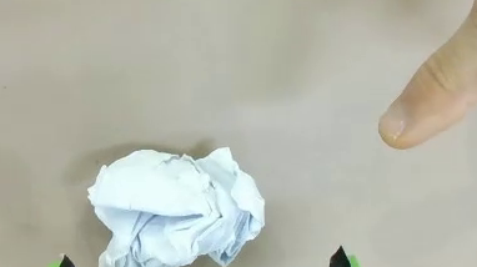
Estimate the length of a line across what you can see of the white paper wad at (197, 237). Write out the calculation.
Actual span ≈ 4.9 cm
Edge pixels: (110, 240), (256, 235)
Apparent span = sqrt((256 - 110)^2 + (240 - 235)^2) = 146 px
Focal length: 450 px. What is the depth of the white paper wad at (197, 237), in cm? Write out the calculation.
Depth = focal length * actual span / apparent span = 450 * 4.9 / 146 = 15.1 cm
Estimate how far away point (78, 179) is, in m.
0.170
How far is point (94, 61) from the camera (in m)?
0.165
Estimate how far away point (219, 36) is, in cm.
16.9
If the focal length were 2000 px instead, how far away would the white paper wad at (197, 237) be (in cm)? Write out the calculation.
Depth = focal length * actual span / apparent span = 2000 * 4.9 / 146 = 67.1 cm
